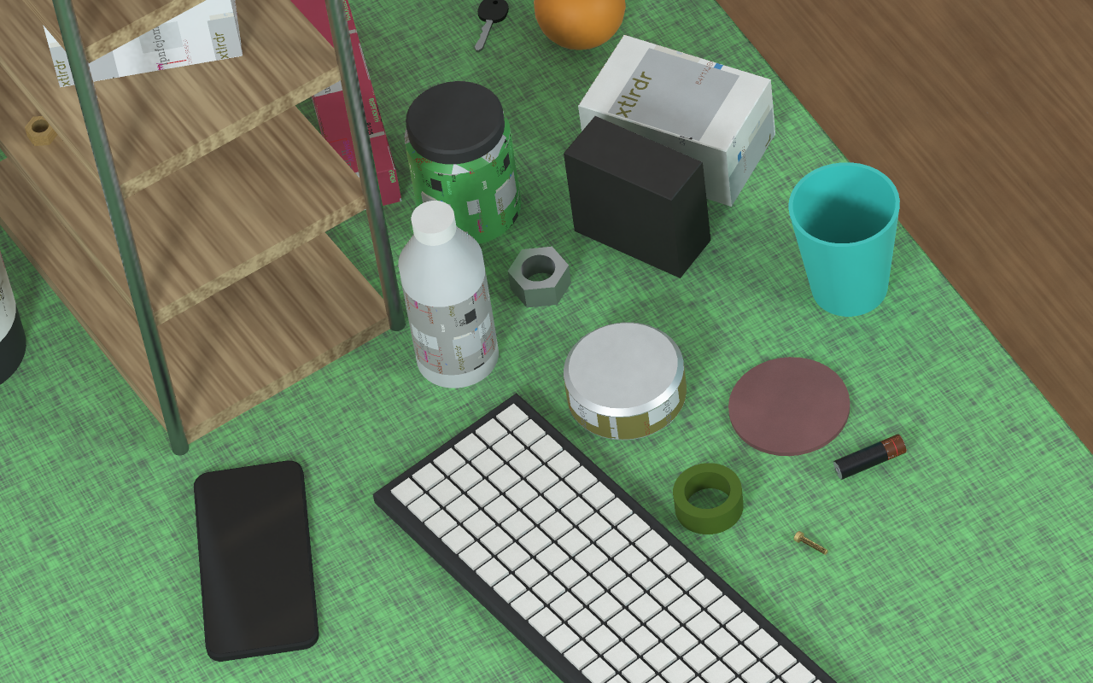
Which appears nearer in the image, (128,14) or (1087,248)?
(128,14)

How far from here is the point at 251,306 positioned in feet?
10.433

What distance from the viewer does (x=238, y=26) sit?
2.986m

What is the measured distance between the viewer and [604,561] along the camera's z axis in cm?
300.4

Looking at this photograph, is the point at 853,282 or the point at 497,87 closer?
the point at 853,282

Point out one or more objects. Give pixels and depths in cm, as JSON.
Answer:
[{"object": "key", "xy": [490, 17], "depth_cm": 335.3}, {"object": "cup", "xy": [846, 235], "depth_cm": 315.4}]

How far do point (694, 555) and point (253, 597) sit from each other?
1.002 ft

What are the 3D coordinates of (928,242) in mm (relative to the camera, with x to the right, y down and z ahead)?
(364, -94, 4187)

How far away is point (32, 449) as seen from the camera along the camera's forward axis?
313.5 cm

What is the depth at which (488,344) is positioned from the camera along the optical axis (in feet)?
10.225

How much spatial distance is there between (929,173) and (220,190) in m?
1.312

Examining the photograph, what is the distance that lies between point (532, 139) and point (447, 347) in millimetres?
243

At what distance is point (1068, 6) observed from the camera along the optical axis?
4361 mm

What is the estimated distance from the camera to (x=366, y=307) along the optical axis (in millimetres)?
3169

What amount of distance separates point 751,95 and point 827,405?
25.6 cm

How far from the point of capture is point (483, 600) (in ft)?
9.842

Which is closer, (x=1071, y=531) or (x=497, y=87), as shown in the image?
(x=1071, y=531)

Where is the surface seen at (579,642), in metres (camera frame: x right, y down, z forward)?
(0.022, 0.203, 2.962)
